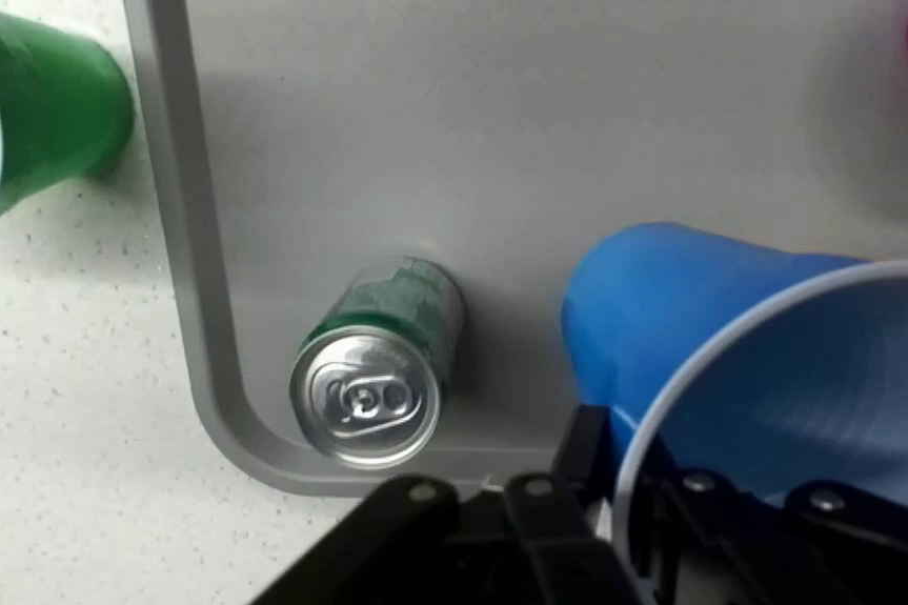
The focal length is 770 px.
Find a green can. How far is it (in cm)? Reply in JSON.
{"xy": [376, 354], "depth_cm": 26.1}
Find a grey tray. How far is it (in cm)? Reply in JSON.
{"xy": [460, 133], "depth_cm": 33.2}
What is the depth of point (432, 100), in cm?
32.8
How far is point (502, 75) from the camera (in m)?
0.32
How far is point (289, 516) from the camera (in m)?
0.42
